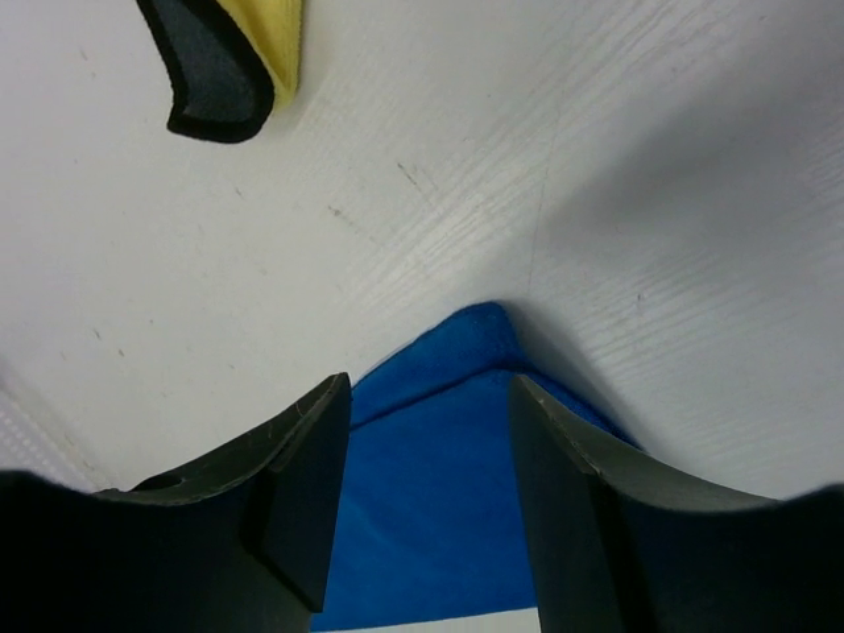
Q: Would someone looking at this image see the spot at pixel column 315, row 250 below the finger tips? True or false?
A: False.
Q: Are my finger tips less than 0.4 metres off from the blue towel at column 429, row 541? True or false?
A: True.
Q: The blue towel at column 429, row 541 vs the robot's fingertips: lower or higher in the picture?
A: Lower.
